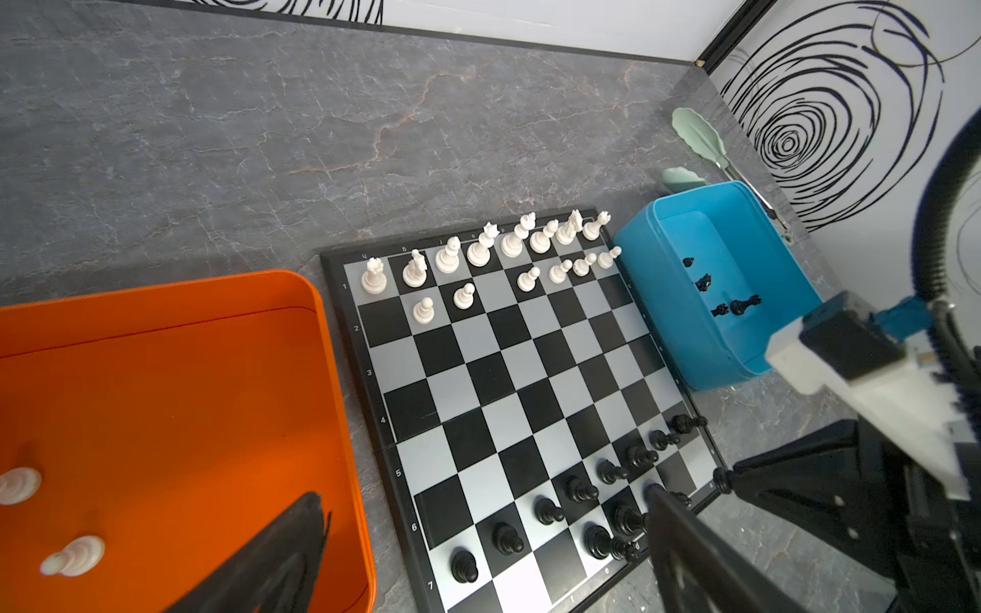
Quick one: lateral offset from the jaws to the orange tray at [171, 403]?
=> The sideways correction needed to align the end effector with the orange tray is 18.8 cm to the left.
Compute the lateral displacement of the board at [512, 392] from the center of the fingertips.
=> Relative to the jaws, the side-to-side position of the board is 2.2 cm to the right.
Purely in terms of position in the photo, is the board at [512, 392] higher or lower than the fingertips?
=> The board at [512, 392] is higher in the photo.
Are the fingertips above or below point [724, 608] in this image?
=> The fingertips appear above point [724, 608] in the image.
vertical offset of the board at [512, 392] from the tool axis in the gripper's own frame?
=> The gripper's vertical error to the board at [512, 392], expressed in its own frame, is 8.4 cm down.
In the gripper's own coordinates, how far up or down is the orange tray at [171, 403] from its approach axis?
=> For the arm to point straight at the orange tray at [171, 403], its up/down shift in the gripper frame is 5.0 cm down.
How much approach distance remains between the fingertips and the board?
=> Projected onto the approach axis, the distance from the fingertips to the board comes to 15.0 cm.
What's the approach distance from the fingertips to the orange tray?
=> In the gripper's forward direction, the gap from the tips to the orange tray measures 10.2 cm.
